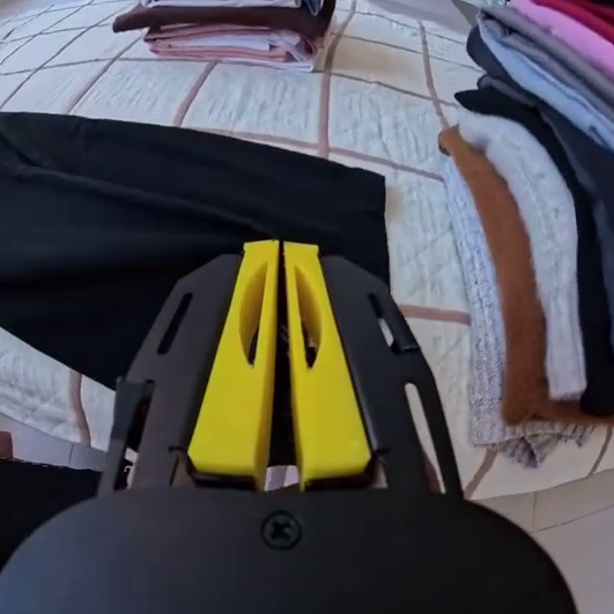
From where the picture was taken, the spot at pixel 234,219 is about 28.5 cm away.
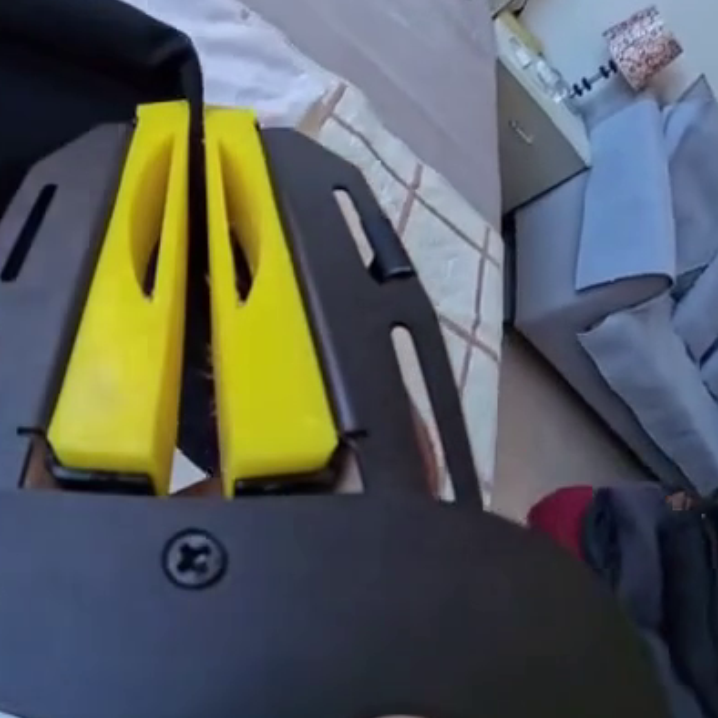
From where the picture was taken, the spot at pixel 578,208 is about 174.8 cm away.
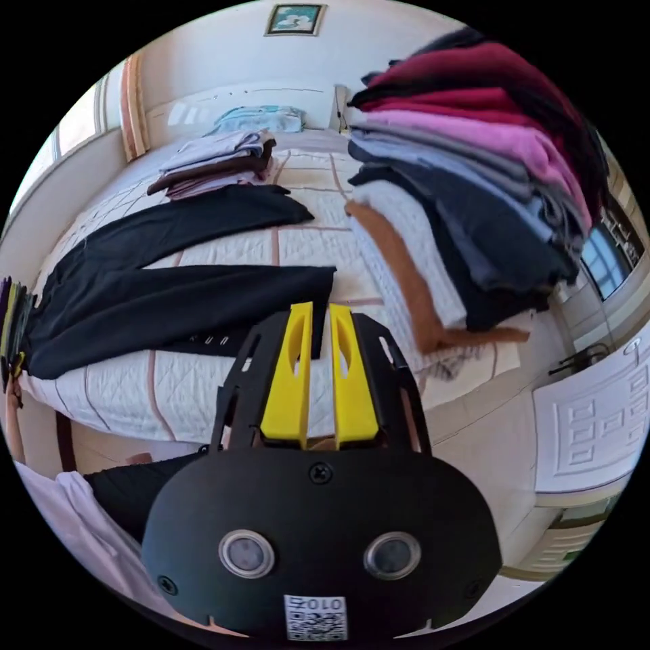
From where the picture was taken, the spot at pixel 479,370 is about 26.0 cm away.
